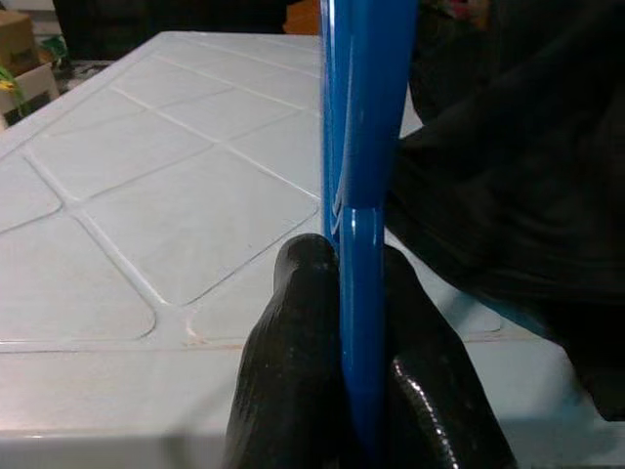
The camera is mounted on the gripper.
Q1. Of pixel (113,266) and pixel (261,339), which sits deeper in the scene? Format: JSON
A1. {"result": "pixel (113,266)"}

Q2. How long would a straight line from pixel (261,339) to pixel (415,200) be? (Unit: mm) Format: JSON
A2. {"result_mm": 174}

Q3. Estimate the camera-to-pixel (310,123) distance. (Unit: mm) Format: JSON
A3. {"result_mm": 351}

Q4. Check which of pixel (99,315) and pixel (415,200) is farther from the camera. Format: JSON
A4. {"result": "pixel (415,200)"}

